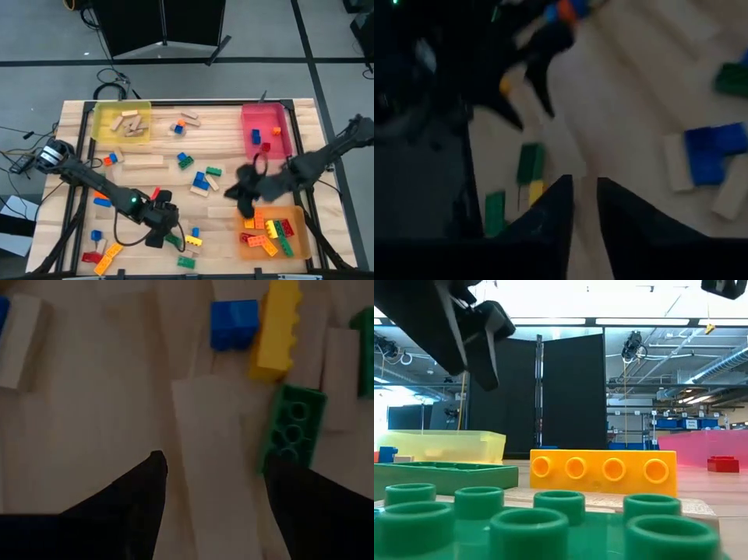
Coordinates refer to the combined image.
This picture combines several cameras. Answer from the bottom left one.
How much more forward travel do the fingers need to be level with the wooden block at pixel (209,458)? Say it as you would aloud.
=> Seventy-one millimetres.
